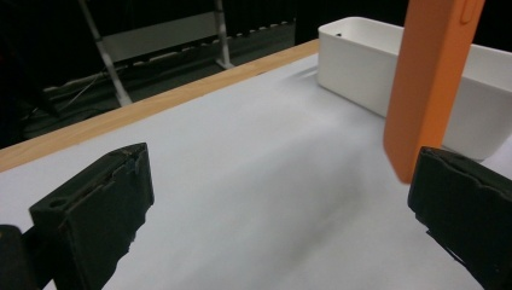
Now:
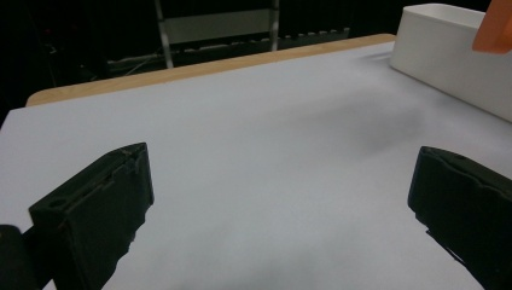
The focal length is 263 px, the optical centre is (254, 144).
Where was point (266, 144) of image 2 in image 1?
[183, 213]
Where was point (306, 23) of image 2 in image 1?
[255, 19]
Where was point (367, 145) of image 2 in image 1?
[290, 194]
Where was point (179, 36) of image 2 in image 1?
[122, 53]
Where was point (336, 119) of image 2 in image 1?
[260, 164]
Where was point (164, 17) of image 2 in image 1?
[102, 35]
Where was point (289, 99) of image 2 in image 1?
[212, 146]
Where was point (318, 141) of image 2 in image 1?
[239, 199]
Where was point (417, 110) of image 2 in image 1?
[342, 137]
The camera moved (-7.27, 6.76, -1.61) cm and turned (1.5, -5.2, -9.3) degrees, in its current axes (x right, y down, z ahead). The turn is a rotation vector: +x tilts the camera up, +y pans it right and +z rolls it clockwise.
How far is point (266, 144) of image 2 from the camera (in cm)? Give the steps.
Same point in image 1: (183, 213)
Lens distortion: small
Corrected for the turn = (183, 213) rotated by (-1.5, 5.2, 9.3) degrees = (197, 208)
Parallax in x = 197 - 266 = -69 px
Pixels from centre = 197 - 254 = -57 px
Depth = (focal length * move right - pixels from centre * move ahead) / parallax = (263 * (-7.27) - (-57) * (-1.61)) / (-69) = (-1912.01 - 91.77) / (-69) = -2003.78 / (-69) = 29.0 cm
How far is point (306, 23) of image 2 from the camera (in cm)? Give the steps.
Same point in image 1: (255, 19)
Lens distortion: small
Corrected for the turn = (255, 19) rotated by (-1.5, 5.2, 9.3) degrees = (298, 30)
Parallax in x = 298 - 306 = -8 px, too small to triangulate
Depth by eye ~ 238.7 cm
